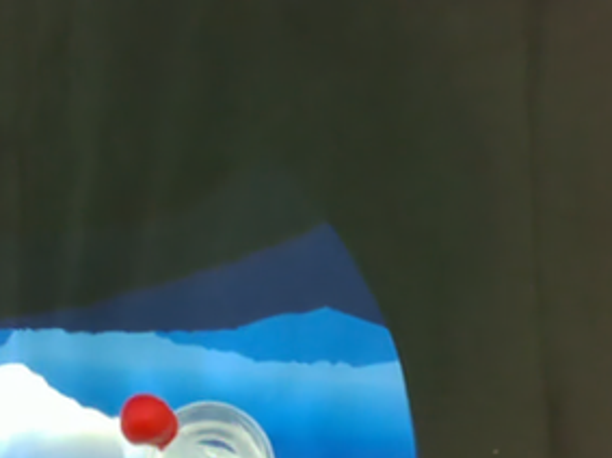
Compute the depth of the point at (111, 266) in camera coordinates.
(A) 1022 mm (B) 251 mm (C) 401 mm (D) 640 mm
(C) 401 mm

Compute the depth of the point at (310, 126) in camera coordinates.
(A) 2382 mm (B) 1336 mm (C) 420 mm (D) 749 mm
(C) 420 mm

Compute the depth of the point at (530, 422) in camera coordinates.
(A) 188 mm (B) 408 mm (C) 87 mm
(B) 408 mm

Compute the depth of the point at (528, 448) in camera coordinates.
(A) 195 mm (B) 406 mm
(B) 406 mm

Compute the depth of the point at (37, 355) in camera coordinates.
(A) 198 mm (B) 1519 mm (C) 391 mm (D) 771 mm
(C) 391 mm

